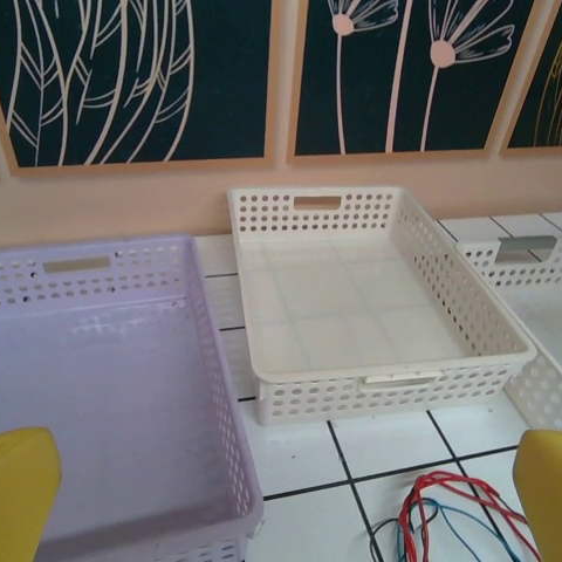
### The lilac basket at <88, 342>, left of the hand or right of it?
left

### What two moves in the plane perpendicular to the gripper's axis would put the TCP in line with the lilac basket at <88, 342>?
left: 20.5 cm, down: 19.9 cm

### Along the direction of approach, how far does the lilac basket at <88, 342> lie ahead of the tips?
33.7 cm

